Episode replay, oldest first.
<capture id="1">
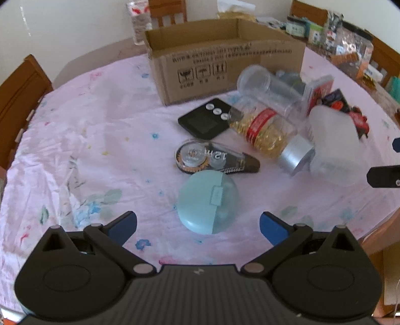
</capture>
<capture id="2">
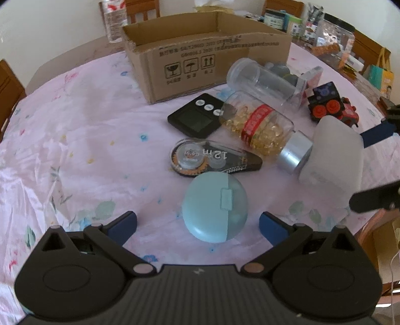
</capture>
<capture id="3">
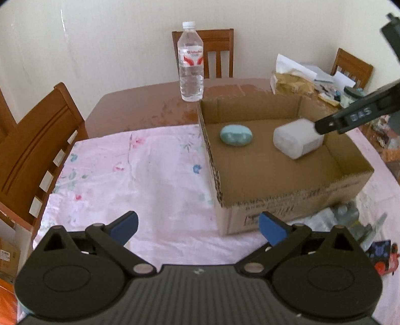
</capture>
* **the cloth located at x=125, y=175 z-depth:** 31cm
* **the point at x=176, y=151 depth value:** 35cm
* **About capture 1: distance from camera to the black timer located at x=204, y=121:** 22cm
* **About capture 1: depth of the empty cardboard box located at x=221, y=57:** 22cm
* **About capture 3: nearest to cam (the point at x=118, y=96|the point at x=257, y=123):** the point at x=257, y=123
